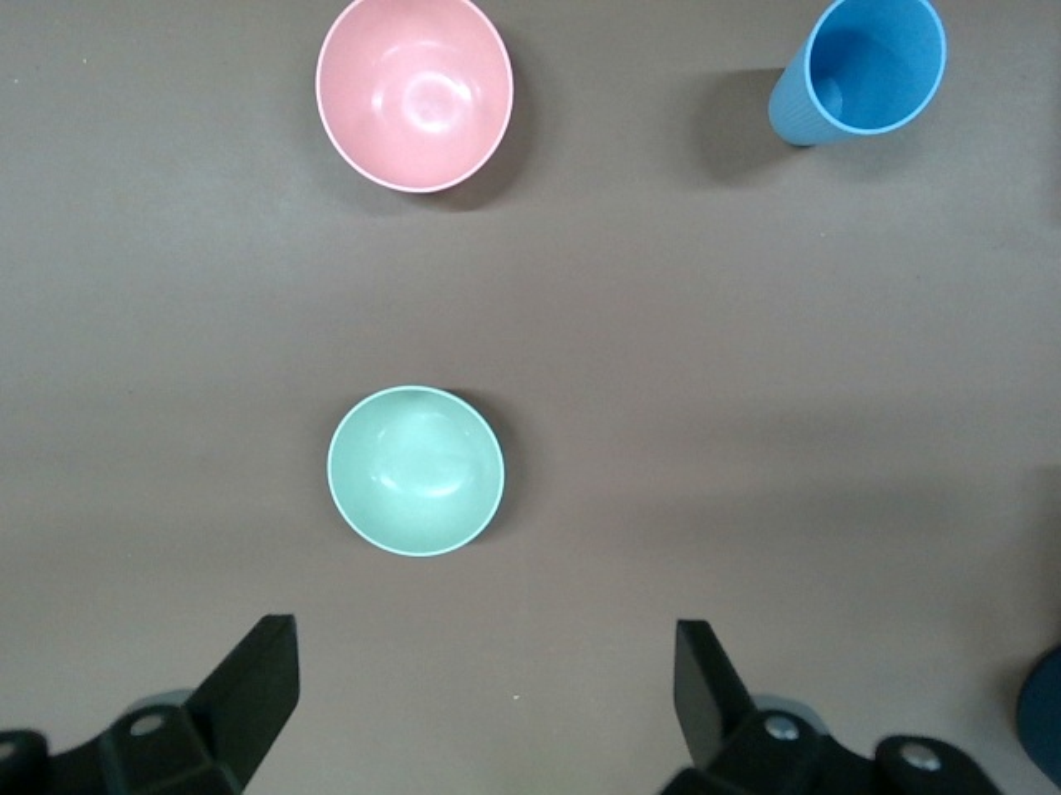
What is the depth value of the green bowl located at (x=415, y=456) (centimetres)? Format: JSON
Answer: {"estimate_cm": 53.7}
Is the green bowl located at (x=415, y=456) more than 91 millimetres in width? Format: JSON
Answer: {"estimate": true}
